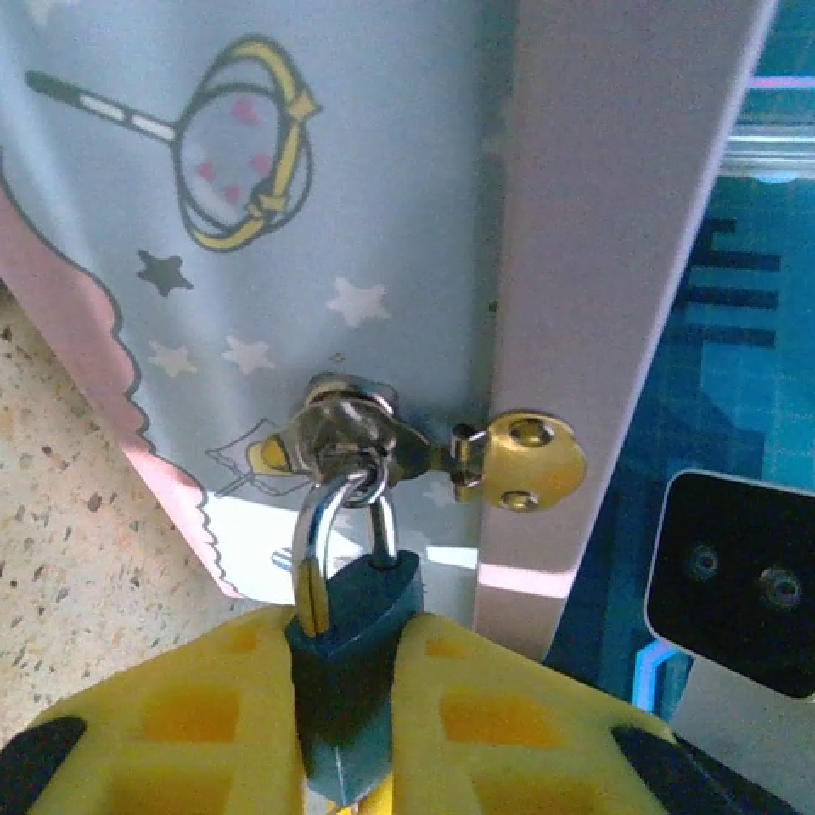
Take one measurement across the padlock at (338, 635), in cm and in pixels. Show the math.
Real size ≈ 1.4 cm
Endpoints: (286, 631), (397, 641)
Size in pixels = √((397 − 286)² + (641 − 631)²) = 111 px
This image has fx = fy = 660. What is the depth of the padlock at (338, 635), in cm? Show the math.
Depth = focal length × real size ÷ size in pixels = 660 × 1.4 ÷ 111 = 8.3 cm
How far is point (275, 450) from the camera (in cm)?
10.2
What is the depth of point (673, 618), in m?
0.16
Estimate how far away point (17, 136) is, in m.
0.07
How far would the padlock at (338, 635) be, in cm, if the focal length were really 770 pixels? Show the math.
Depth = focal length × real size ÷ size in pixels = 770 × 1.4 ÷ 111 = 9.7 cm
